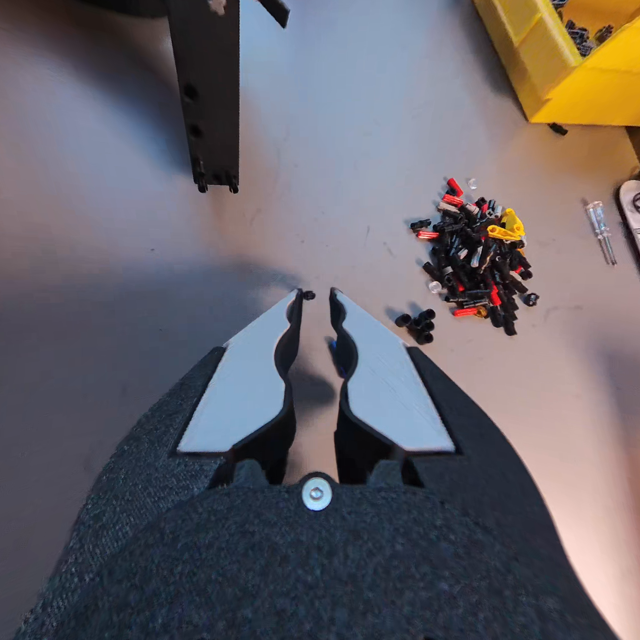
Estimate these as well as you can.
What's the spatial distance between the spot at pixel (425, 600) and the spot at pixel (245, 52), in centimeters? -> approximately 31.2 centimetres
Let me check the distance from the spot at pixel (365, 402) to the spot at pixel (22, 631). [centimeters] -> approximately 7.0 centimetres
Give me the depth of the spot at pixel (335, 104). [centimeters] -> approximately 21.6 centimetres
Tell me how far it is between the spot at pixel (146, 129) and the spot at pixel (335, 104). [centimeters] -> approximately 14.1 centimetres
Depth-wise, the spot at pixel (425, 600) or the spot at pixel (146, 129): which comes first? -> the spot at pixel (425, 600)
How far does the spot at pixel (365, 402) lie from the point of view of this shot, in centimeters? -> approximately 7.5 centimetres
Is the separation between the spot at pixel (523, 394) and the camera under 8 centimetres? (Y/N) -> N
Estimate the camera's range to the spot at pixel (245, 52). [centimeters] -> approximately 21.0 centimetres
